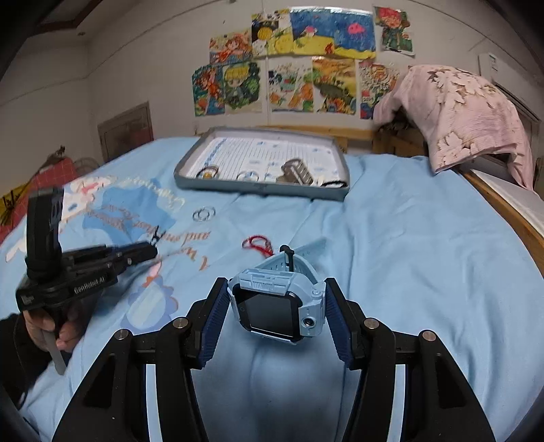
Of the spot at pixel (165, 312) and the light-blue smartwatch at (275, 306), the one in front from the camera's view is the light-blue smartwatch at (275, 306).
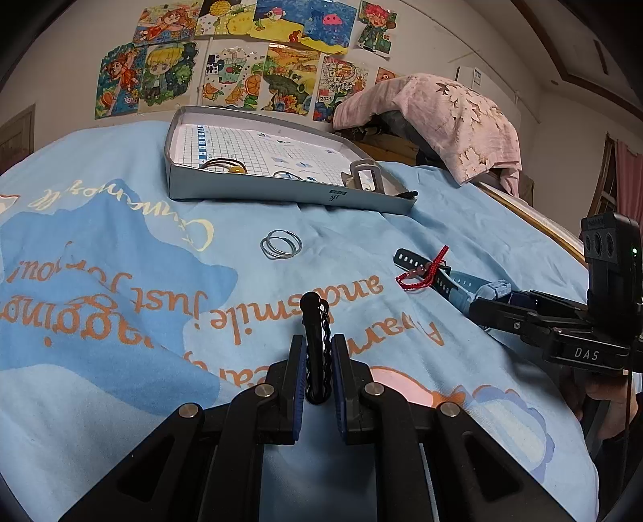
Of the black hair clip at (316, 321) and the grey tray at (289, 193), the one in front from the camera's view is the black hair clip.
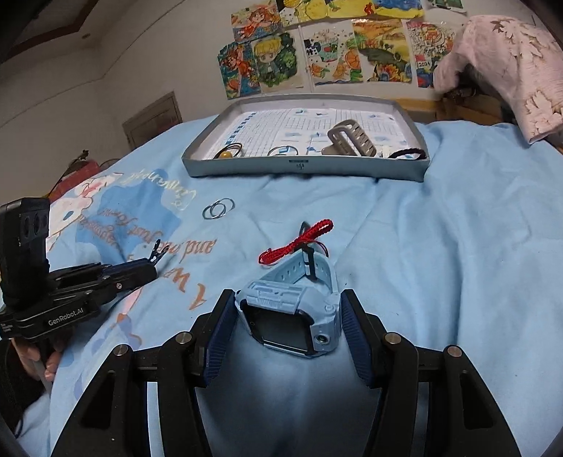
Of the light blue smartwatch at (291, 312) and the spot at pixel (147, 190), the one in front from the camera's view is the light blue smartwatch at (291, 312).
